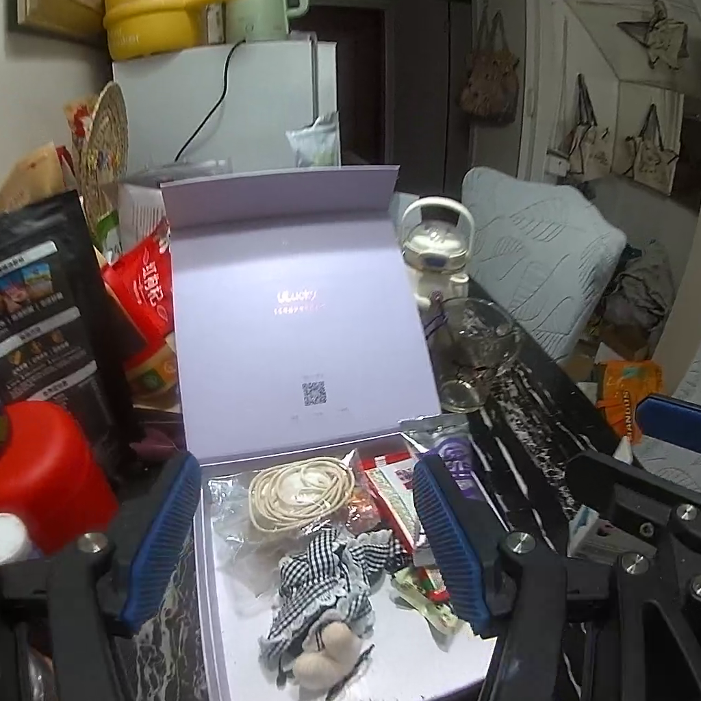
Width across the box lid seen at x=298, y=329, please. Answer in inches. 8.6 in
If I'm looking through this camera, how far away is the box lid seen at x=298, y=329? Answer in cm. 36.7 cm
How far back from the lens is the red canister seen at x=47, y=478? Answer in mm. 205 mm
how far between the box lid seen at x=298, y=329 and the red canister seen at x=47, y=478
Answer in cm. 23.6 cm
